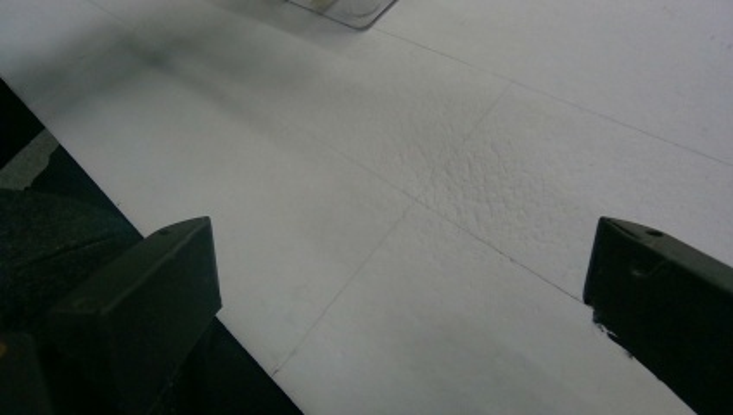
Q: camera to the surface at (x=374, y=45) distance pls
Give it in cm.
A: It's roughly 25.3 cm from the lens.
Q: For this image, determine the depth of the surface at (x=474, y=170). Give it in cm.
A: It's about 19.5 cm away.
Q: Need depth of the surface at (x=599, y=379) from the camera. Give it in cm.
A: That's 14.4 cm.
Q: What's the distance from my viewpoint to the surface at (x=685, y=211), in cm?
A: 16.4 cm or so.
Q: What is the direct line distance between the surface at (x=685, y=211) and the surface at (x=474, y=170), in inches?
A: Straight line: 3.6 in.
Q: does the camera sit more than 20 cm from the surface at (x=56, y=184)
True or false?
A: True
